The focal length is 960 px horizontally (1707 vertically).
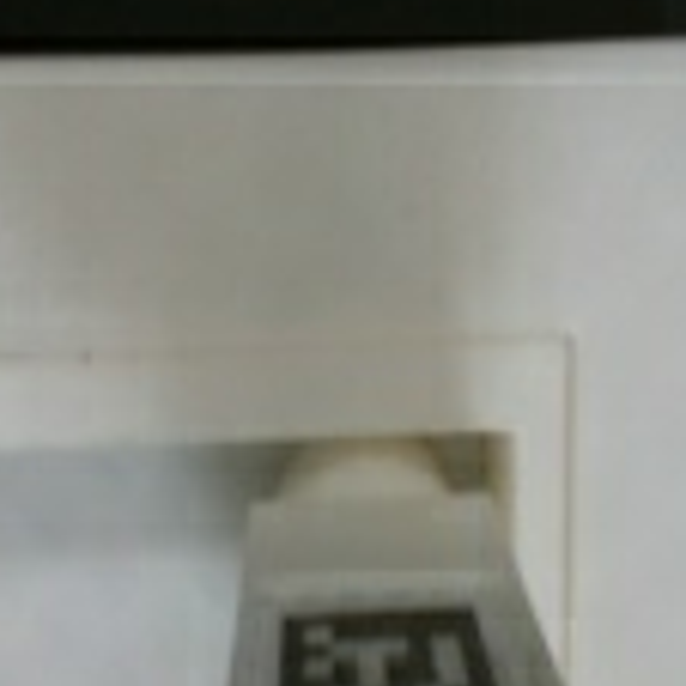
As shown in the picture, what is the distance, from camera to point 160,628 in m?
0.15

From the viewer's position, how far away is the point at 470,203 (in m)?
0.12

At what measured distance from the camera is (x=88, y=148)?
0.390ft

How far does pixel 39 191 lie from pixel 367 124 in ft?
0.13

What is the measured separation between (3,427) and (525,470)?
0.07 meters

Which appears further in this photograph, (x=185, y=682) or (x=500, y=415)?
(x=185, y=682)

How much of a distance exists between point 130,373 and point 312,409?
23 mm

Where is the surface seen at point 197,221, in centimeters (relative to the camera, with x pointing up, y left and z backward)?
(0.8, 1.8, -12.0)

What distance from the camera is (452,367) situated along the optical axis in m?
0.12

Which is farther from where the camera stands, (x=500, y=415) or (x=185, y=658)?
(x=185, y=658)

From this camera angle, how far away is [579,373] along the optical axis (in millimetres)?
121

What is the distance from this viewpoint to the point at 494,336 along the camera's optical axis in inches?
4.77

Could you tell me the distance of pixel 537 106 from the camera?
0.12 metres

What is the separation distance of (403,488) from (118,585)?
0.05 meters

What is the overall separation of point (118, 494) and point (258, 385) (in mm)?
38

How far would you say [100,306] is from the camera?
0.12 m

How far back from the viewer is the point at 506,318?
0.397 feet

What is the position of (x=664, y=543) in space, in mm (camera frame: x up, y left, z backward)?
(-15, -41, -123)

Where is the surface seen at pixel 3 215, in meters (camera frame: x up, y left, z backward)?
(0.009, 0.042, -0.120)

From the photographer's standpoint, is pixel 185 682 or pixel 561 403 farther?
pixel 185 682

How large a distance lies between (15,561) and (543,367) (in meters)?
0.08
